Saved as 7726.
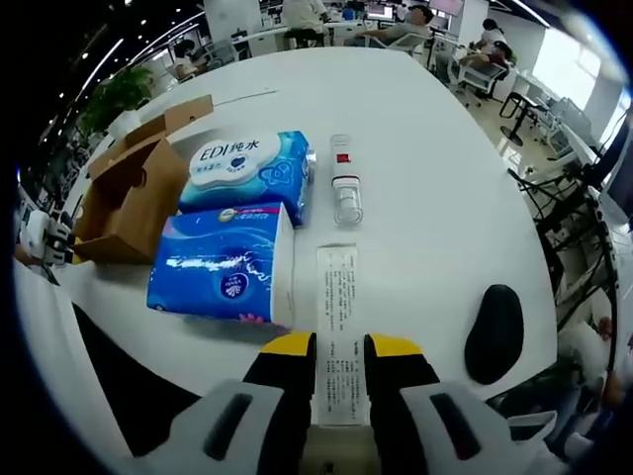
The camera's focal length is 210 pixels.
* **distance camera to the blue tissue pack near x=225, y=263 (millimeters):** 134
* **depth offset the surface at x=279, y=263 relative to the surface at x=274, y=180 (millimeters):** -27
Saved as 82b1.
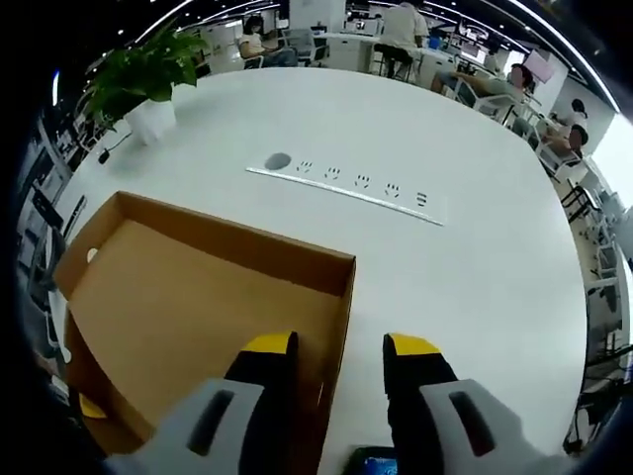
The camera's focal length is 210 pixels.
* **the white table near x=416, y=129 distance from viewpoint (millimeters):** 357
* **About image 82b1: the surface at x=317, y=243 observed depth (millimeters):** 223
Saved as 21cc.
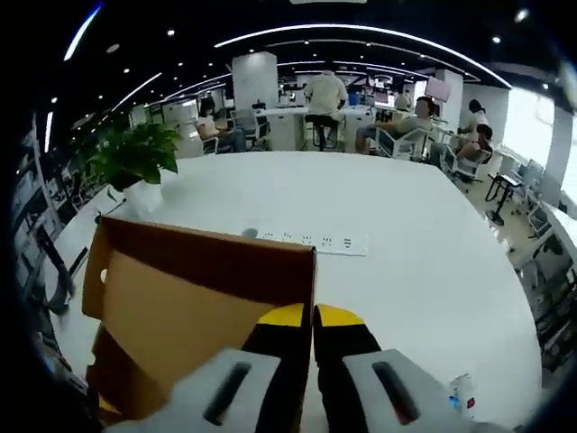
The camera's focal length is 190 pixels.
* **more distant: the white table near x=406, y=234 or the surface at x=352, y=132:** surface at x=352, y=132
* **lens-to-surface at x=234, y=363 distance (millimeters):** 53
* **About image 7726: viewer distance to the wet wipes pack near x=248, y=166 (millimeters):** 170
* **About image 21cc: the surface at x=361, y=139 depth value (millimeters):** 2364
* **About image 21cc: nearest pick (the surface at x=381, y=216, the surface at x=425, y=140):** surface at x=381, y=216
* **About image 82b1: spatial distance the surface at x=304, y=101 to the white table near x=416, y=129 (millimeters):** 256
